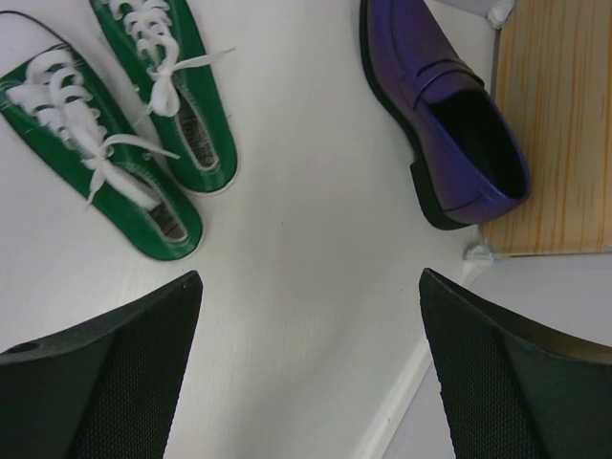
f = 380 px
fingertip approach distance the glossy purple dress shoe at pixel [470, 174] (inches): 6.9
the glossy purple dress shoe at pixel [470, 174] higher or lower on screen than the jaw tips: higher
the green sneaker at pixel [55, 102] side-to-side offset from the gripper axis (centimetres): left by 19.7
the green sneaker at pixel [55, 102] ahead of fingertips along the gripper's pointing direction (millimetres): 181
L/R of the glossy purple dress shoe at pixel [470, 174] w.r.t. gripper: right
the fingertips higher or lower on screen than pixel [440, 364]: higher
